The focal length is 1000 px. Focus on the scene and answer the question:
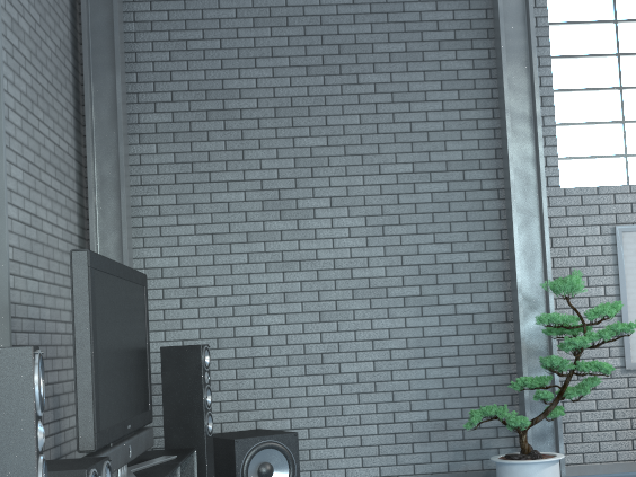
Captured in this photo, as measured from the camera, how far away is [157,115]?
23.0 ft

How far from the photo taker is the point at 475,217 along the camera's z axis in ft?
22.9

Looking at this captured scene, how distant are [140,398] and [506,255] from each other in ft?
10.4

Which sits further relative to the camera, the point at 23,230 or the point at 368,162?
the point at 368,162

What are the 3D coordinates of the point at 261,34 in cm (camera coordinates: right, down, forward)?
(-40, -143, 708)

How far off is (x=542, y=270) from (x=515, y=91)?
48.7 inches

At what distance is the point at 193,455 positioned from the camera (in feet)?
17.5

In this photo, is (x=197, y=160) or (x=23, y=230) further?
(x=197, y=160)

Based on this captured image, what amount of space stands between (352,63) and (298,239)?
1300 millimetres

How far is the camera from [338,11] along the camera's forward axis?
7.11 meters

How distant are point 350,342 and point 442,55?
6.97 feet

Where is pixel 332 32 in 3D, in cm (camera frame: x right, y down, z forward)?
(10, -145, 709)

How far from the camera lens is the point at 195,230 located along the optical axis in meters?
6.93

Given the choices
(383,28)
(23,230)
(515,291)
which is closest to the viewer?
(23,230)

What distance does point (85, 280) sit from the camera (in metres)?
3.76

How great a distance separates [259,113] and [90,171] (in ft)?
4.02

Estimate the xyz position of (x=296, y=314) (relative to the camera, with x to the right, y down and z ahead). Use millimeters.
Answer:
(-150, 521, 6881)

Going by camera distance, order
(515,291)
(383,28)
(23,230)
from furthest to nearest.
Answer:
(383,28) > (515,291) > (23,230)

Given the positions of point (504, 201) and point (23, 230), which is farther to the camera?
point (504, 201)

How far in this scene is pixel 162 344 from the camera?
22.5 ft

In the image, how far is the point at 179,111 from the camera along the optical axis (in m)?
7.02

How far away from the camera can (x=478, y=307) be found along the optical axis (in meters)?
6.90

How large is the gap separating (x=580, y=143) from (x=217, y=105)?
2627 mm
